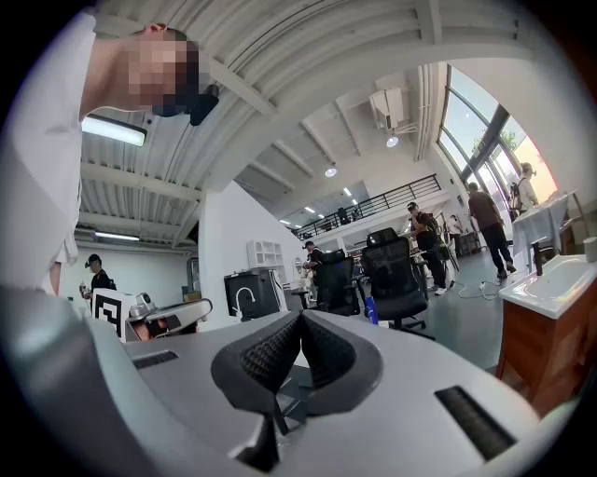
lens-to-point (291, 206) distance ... 8.1 m
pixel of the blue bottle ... (372, 310)
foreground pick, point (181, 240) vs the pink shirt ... Not found
